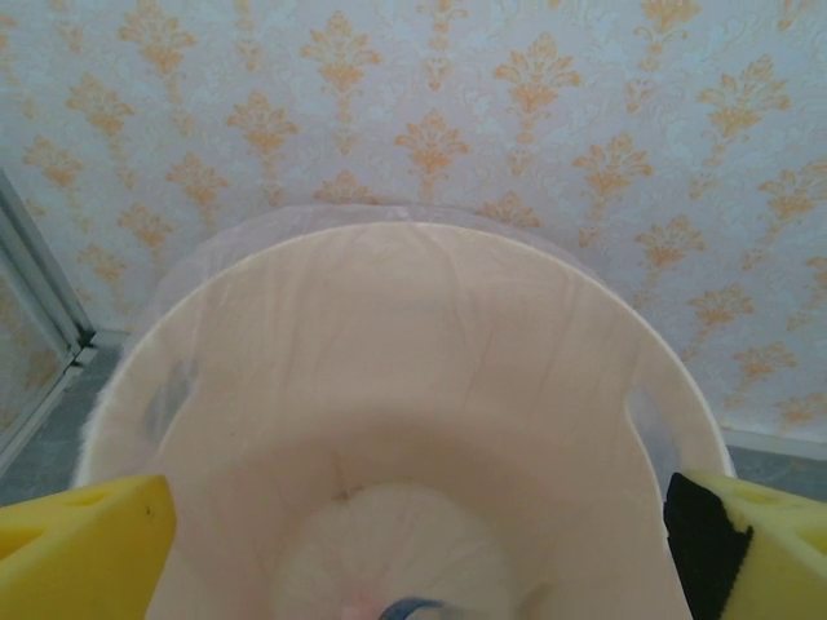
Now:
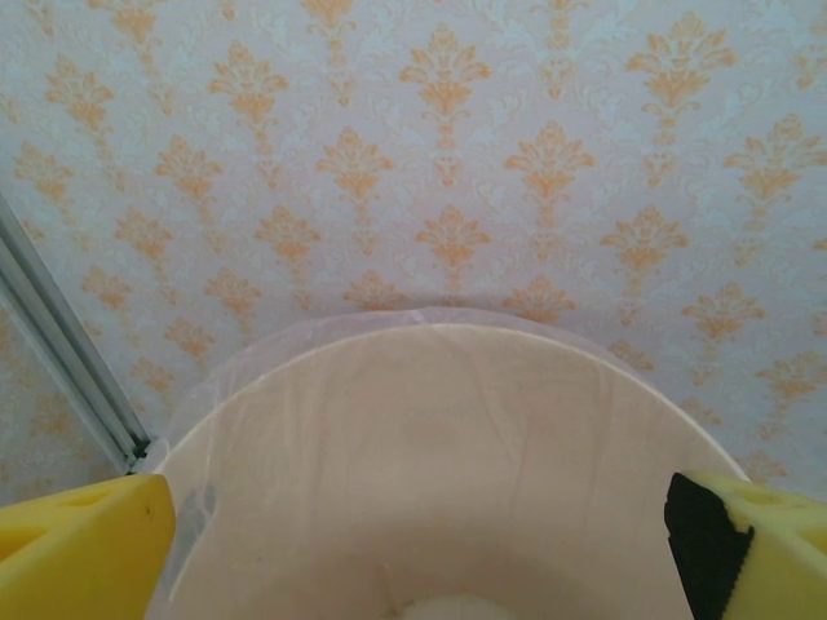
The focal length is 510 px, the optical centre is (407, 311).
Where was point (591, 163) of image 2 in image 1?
[576, 82]
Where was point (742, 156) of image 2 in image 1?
[715, 92]
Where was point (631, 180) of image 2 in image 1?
[611, 104]
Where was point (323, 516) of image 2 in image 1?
[292, 400]
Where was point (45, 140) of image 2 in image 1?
out of view
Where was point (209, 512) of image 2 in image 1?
[194, 382]
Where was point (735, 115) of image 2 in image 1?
[717, 50]
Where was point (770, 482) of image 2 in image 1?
[681, 399]
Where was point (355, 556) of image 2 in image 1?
[317, 440]
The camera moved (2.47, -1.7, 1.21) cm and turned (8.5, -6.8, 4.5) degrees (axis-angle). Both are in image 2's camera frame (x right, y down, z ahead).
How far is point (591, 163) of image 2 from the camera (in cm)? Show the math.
Match in image 1: (576, 82)
Lens distortion: small
Without the rotation = (576, 82) rotated by (-8.5, 6.8, -4.5) degrees = (619, 145)
Shift in x = 619 − 591 = 28 px
Pixels from centre = 619 − 407 = 212 px
Depth = (focal length × move right − pixels from centre × move ahead) / shift = (510 × 2.47 − 212 × 1.21) / 28 = (1259.7 − 256.52) / 28 = 1003.18 / 28 = 35.8 cm
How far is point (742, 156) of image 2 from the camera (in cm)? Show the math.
Match in image 1: (715, 92)
Lens distortion: small
Without the rotation = (715, 92) rotated by (-8.5, 6.8, -4.5) degrees = (767, 138)
Shift in x = 767 − 742 = 25 px
Pixels from centre = 767 − 407 = 360 px
Depth = (focal length × move right − pixels from centre × move ahead) / shift = (510 × 2.47 − 360 × 1.21) / 25 = (1259.7 − 435.6) / 25 = 824.1 / 25 = 33.0 cm
